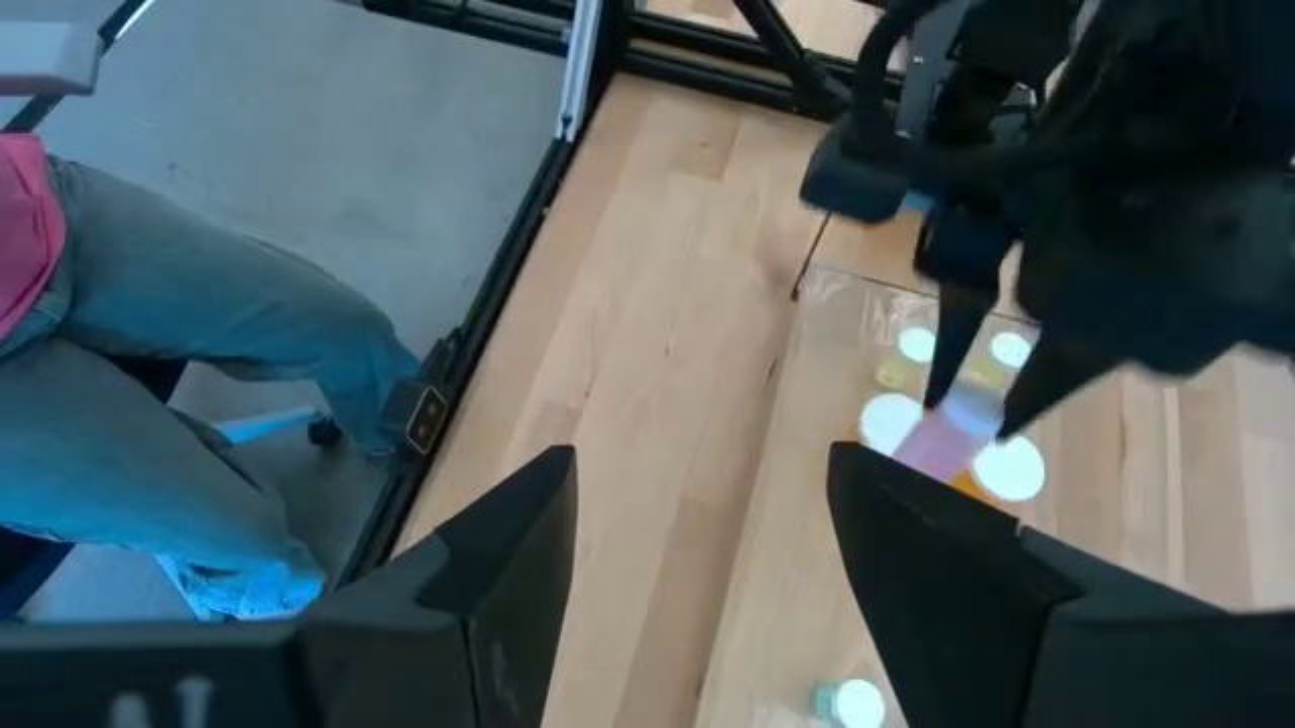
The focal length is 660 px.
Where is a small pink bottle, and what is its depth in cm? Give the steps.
Location: (956, 431)
Endpoints: (932, 413), (977, 454)
Size in pixels = √((977 − 932)² + (454 − 413)²) = 61 px
True size ≈ 2.6 cm
Distance from the camera = focal length × true size / size in pixels = 660 × 2.6 / 61 = 28.1 cm
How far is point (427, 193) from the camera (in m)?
1.616
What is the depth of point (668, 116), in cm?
66.7
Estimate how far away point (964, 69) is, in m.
0.592
